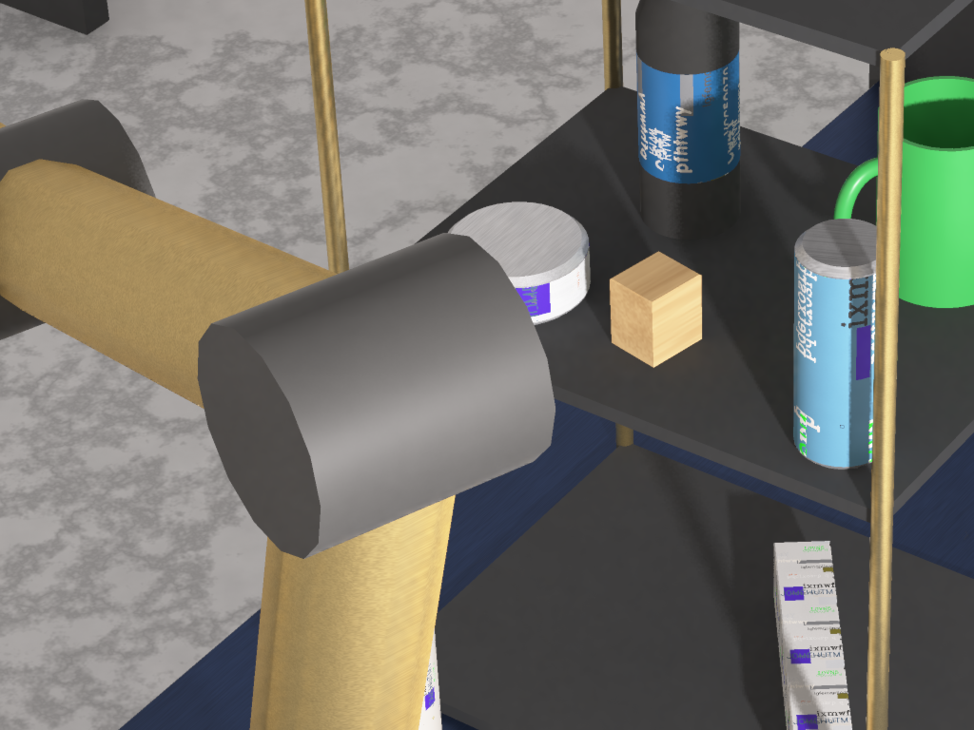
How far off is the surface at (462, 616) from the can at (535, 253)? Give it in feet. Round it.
about 1 foot
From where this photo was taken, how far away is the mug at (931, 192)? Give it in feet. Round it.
about 7 feet
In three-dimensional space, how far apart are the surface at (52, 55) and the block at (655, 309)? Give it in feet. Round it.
about 8 feet
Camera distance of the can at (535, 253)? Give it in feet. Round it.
about 7 feet
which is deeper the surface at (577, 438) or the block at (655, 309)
the surface at (577, 438)
